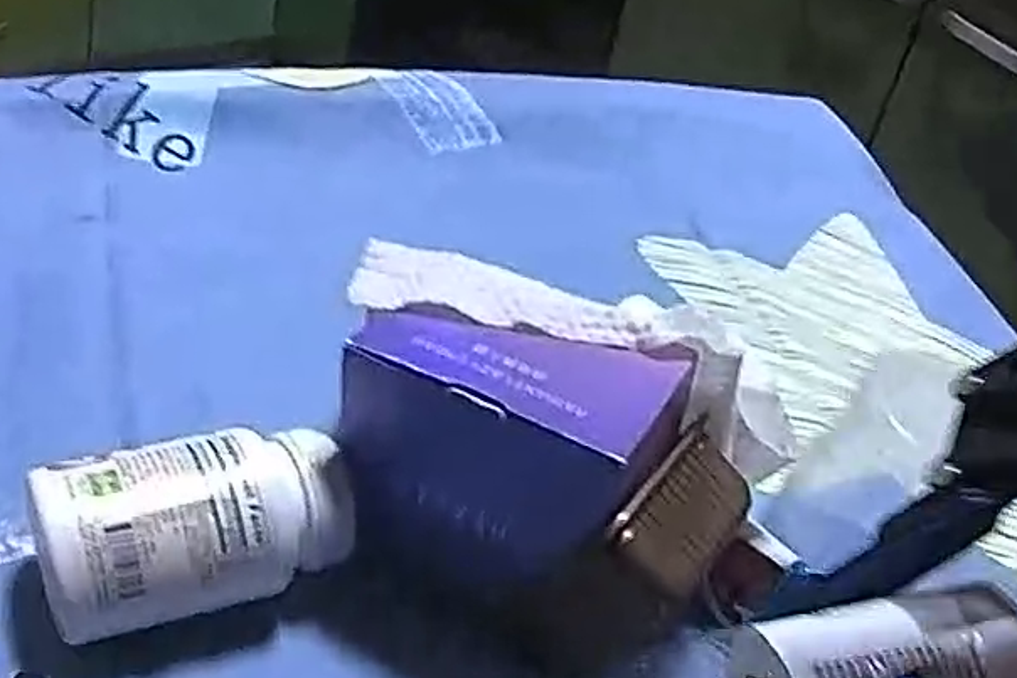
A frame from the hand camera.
In the photo, is the white pill bottle further right or further left than the purple box at (509, 448)?
Answer:
left
Is the white pill bottle more than 7 centimeters in width?
Answer:
no
